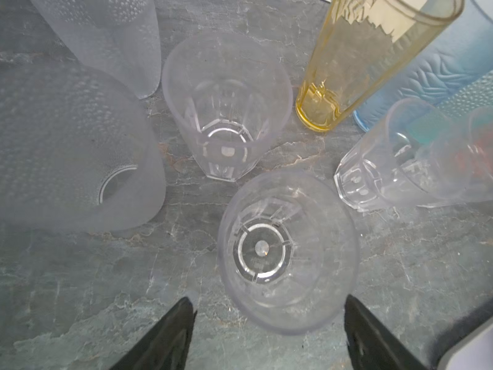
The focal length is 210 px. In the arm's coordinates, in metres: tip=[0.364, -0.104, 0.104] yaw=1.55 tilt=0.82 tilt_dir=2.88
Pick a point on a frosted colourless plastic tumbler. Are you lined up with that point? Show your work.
Frosted colourless plastic tumbler: pixel (233, 134)
Where the gripper would land if lowered vertically: (239, 285)
Offset right in the picture ≈ -0.013 m
Offset up in the picture ≈ 0.142 m
Picture right, in the arm's axes = (cos(yaw), sin(yaw)) = (cos(1.55), sin(1.55)) = (0.021, 1.000)
Picture up, in the arm's axes = (-sin(yaw), cos(yaw)) = (-1.000, 0.021)
Move = offset right × picture right + offset up × picture up = -0.013 × (0.021, 1.000) + 0.142 × (-1.000, 0.021) = (-0.142, -0.010) m
Goal = tip + move = (0.364, -0.104) + (-0.142, -0.010) = (0.222, -0.114) m
Distance to move = √((-0.142)² + (-0.010)²) = 0.142 m
Lined up (within 0.02 m)? 0.142 ≥ 0.02, so no
